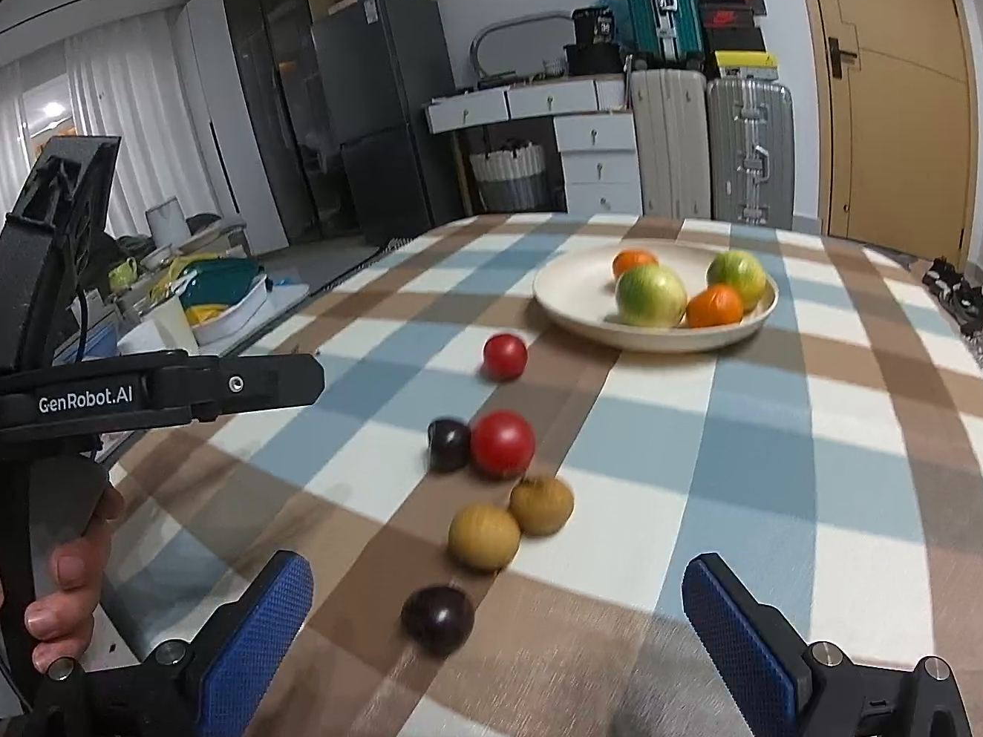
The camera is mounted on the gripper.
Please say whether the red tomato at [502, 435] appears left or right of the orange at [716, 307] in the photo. Left
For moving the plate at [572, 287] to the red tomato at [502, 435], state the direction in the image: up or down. Down
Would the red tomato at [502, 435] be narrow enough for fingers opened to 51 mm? Yep
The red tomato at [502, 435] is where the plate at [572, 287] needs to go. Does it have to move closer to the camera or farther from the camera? Closer
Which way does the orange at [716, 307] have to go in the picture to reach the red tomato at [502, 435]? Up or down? Down
